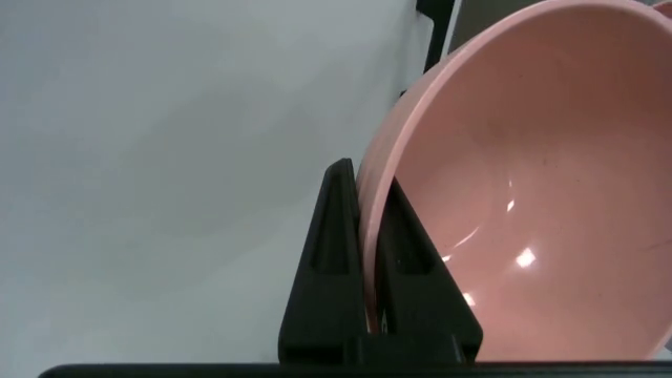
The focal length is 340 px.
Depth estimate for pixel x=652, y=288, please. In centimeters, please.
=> About 14.9 centimeters from the camera.
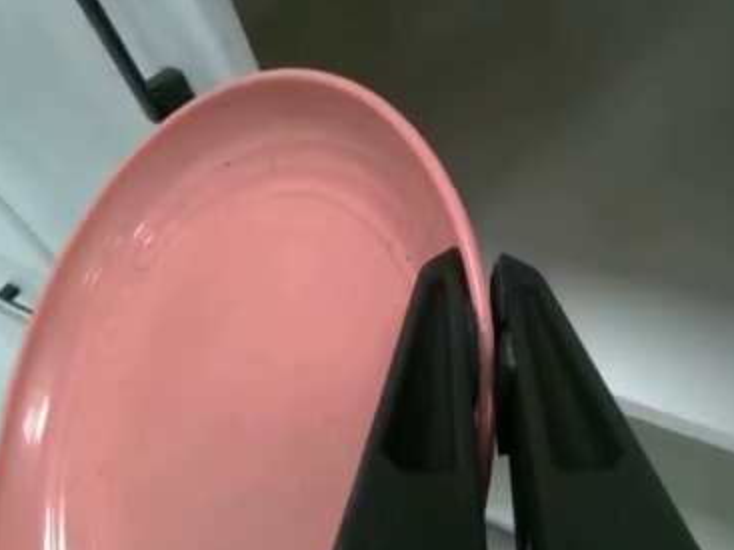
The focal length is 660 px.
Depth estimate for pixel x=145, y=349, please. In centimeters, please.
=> About 18.5 centimeters from the camera.
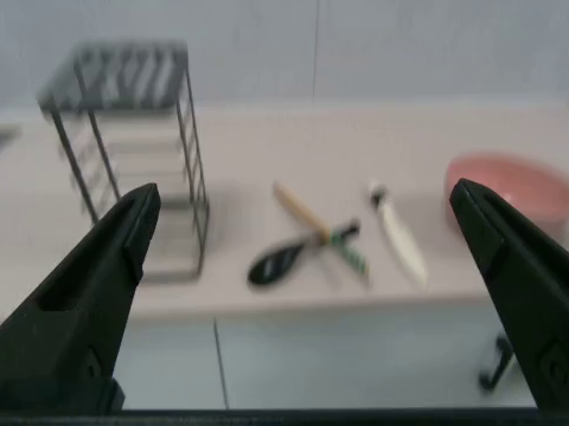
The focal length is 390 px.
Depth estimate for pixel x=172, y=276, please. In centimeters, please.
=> About 42.8 centimeters from the camera.
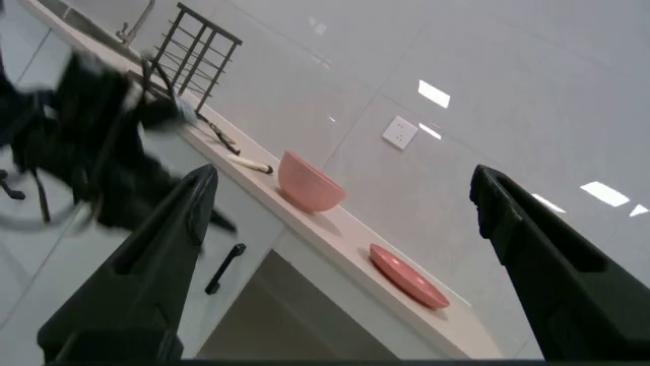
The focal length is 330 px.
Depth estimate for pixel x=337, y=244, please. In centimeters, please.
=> About 53.1 centimeters from the camera.
